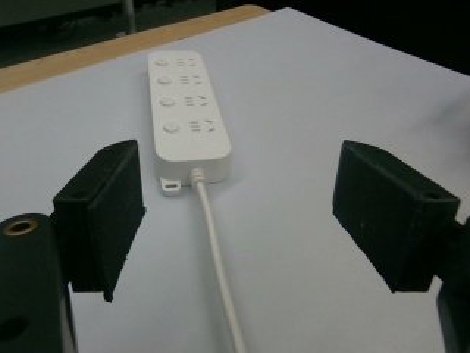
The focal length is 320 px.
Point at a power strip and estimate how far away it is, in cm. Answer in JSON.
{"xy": [193, 144], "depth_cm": 28.6}
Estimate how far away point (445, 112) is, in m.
0.41
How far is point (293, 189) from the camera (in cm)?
30.0
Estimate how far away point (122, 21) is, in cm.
234.6
